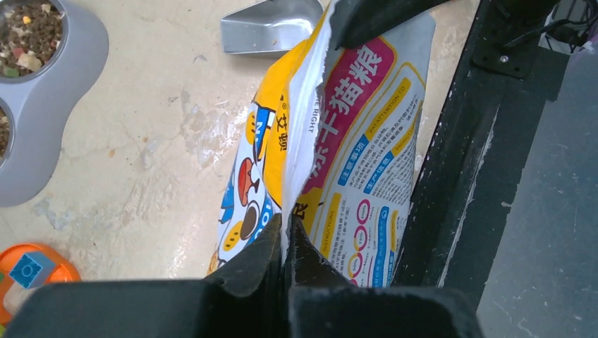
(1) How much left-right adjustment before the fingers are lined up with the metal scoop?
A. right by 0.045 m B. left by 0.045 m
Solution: B
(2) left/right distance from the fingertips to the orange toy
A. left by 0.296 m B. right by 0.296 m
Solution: A
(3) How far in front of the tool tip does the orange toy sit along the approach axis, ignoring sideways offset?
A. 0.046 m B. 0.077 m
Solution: B
